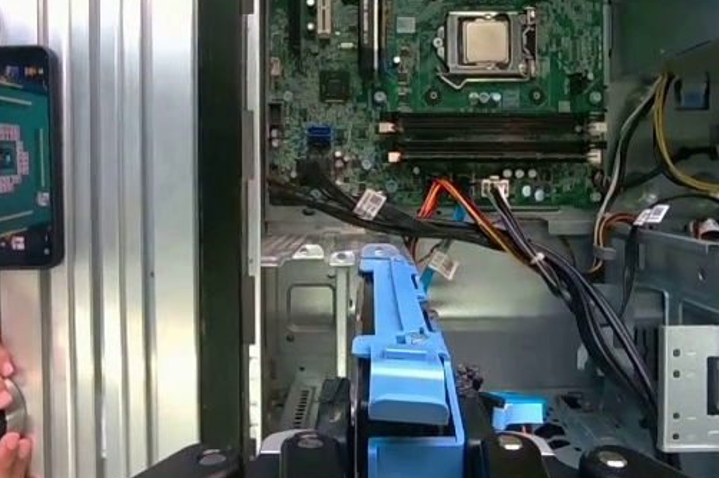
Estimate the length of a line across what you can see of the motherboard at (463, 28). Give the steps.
Physical span ~ 24.5 cm
Edges: (268, 28), (603, 28)
Span in the image = 603 - 268 = 335 px
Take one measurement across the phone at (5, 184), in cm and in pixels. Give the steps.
Physical span ~ 16.4 cm
Edges: (1, 46), (8, 268)
Span in the image = sqrt((8 - 1)**2 + (268 - 46)**2) = 222 px
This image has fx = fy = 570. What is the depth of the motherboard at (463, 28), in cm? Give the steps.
Depth = focal length * physical span / span in the image = 570 * 24.5 / 335 = 41.7 cm
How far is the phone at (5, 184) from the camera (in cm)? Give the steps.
Depth = focal length * physical span / span in the image = 570 * 16.4 / 222 = 42.1 cm
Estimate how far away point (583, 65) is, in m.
0.41
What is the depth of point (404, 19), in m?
0.41
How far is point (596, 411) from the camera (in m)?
0.41
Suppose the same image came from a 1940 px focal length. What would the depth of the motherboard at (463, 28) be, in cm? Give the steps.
Depth = focal length * physical span / span in the image = 1940 * 24.5 / 335 = 141.9 cm
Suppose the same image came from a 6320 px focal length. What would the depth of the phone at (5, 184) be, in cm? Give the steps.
Depth = focal length * physical span / span in the image = 6320 * 16.4 / 222 = 466.9 cm
